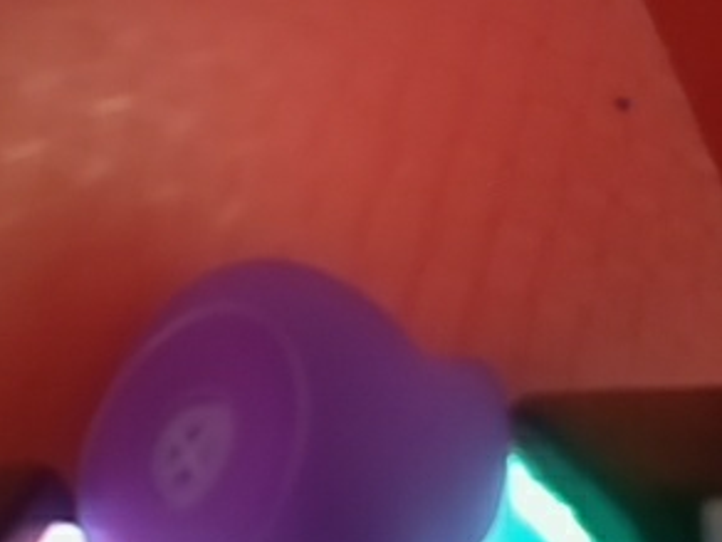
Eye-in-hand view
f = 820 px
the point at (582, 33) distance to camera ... 11 cm
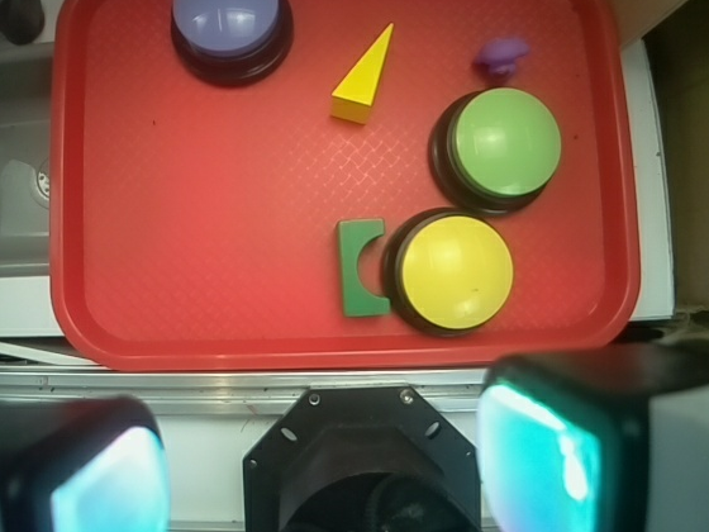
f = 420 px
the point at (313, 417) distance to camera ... 27 cm
